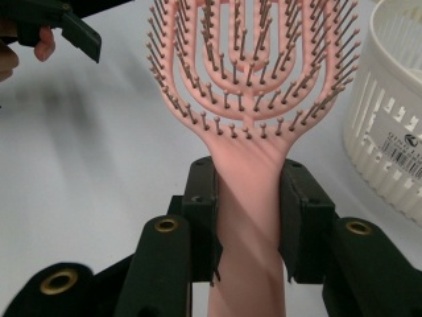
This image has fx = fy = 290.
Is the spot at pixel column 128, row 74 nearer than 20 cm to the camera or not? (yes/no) No
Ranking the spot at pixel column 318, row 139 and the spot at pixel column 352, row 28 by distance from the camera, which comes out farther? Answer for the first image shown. spot at pixel column 352, row 28
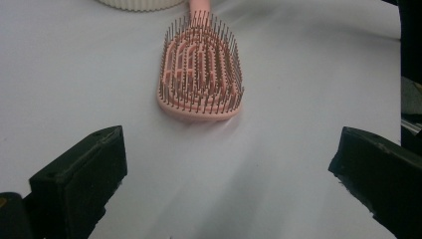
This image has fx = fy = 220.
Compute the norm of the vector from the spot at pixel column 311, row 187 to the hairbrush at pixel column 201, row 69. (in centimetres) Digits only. 13.2
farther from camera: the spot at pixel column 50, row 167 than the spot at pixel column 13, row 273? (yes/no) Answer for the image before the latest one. Yes
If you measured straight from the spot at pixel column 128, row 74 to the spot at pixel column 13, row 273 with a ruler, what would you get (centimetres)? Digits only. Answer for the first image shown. 22.8
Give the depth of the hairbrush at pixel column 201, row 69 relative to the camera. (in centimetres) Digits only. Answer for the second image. 19.8
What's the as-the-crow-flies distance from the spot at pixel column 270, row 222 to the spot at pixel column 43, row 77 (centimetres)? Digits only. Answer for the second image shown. 21.0
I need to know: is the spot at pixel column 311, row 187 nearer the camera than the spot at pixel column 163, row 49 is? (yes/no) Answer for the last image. Yes
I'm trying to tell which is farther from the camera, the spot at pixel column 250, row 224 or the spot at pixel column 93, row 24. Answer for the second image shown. spot at pixel column 93, row 24
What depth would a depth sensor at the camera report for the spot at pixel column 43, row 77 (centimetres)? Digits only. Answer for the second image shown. 18.1
